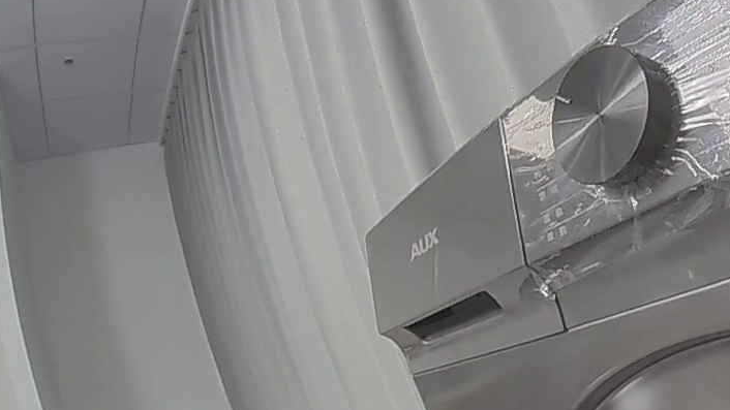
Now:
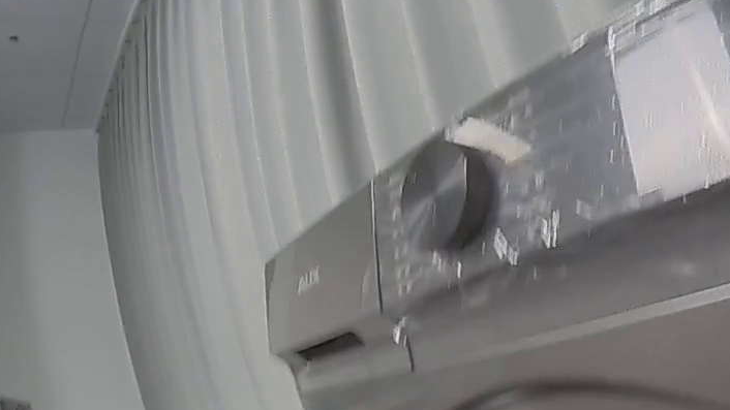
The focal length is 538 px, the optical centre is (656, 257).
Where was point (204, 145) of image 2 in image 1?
[273, 142]
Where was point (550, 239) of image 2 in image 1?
out of view
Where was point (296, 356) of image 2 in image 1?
[409, 333]
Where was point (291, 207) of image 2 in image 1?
[367, 195]
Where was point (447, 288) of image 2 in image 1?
[615, 226]
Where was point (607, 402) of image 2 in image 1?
out of view
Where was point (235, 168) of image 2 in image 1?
[307, 161]
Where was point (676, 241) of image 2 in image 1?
out of view
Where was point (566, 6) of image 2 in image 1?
out of view
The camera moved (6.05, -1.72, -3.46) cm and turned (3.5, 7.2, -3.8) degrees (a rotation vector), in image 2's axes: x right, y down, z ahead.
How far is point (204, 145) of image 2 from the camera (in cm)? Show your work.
Match in image 1: (273, 142)
Lens distortion: too large to triangulate
Depth by eye ≈ 160.3 cm
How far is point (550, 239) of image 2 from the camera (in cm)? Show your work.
Match in image 1: out of view, so can't triangulate
Depth by eye ≈ 22.7 cm
